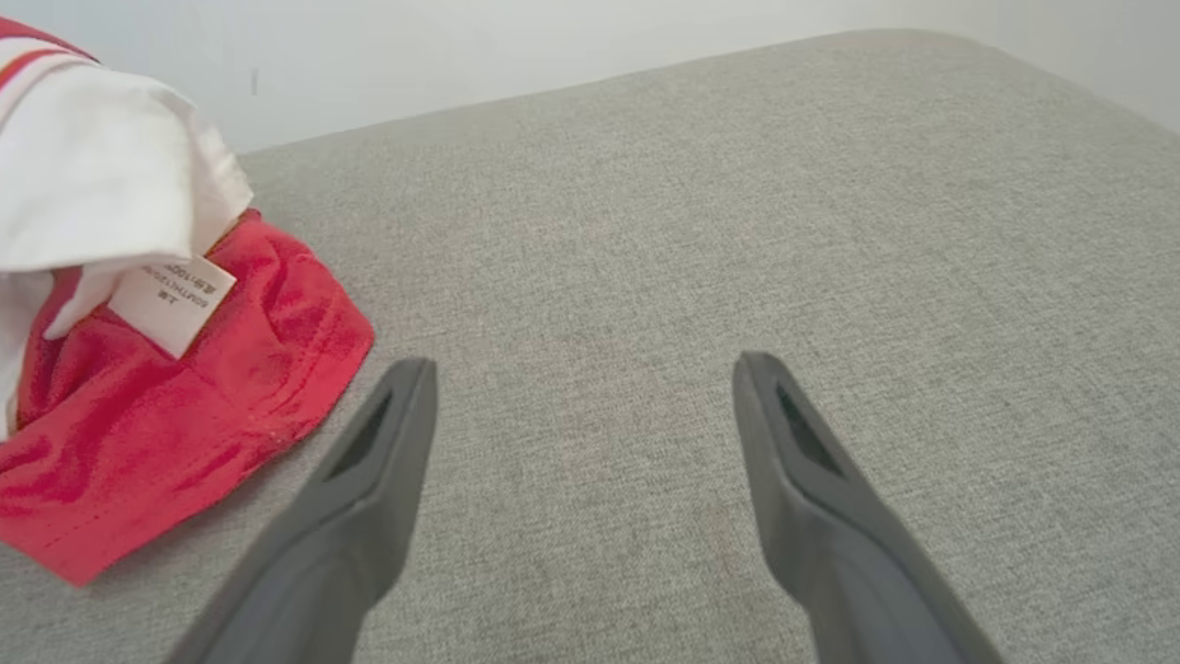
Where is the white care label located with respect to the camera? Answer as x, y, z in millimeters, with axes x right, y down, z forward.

(-125, -18, 208)

